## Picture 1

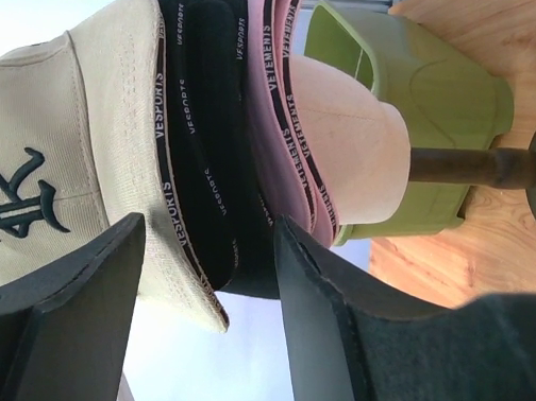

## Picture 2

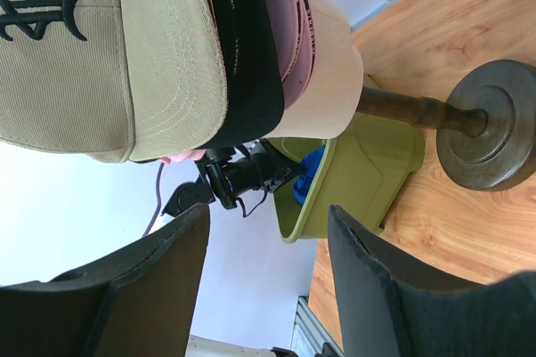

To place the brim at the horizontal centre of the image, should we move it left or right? Right
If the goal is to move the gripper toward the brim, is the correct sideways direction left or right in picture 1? Left
